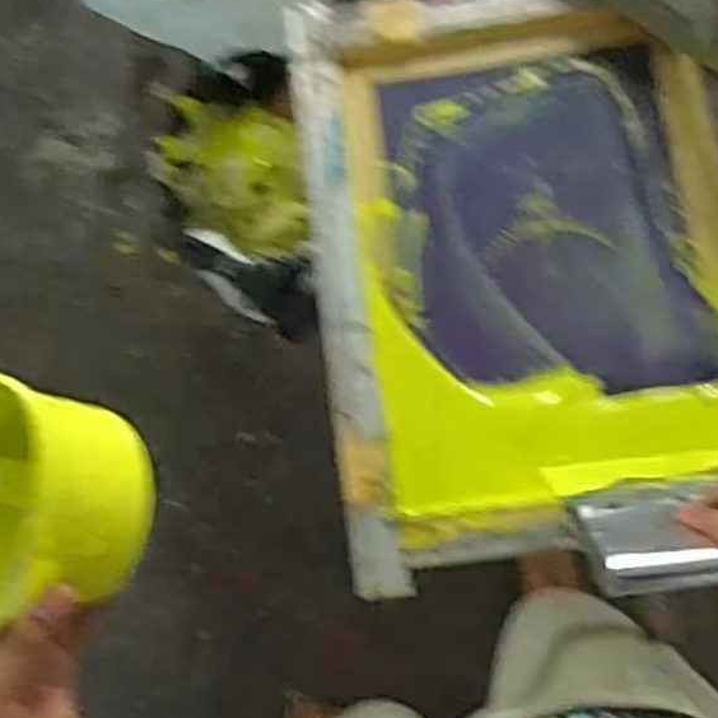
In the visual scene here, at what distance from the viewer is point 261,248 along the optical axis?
3.803ft

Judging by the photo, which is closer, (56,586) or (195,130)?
(56,586)

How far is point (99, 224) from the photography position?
4.760ft

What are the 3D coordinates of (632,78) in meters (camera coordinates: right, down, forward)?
(0.240, -0.247, 0.749)

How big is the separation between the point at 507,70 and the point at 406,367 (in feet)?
0.94

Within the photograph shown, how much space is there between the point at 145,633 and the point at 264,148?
2.533ft

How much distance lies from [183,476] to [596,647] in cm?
91.9

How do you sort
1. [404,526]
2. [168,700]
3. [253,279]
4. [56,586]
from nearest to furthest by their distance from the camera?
[56,586], [404,526], [253,279], [168,700]

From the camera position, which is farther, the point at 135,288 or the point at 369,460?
the point at 135,288

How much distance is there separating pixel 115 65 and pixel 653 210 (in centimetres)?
109.3

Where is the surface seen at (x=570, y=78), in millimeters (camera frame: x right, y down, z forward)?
(188, -250, 757)

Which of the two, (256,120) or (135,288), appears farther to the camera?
(135,288)

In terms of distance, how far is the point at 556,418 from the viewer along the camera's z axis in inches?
28.32

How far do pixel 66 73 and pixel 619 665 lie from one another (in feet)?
4.36

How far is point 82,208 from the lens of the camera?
56.93 inches

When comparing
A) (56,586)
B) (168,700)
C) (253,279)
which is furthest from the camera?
(168,700)

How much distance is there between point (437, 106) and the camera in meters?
0.76

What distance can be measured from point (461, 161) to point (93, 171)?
88.2 cm

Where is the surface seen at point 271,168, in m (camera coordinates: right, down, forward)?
(-0.118, -0.258, 1.165)

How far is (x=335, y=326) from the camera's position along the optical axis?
2.335 feet

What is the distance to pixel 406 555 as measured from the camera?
2.290 feet

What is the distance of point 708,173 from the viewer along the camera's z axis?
0.73 meters

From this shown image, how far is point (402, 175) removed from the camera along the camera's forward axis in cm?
75.7
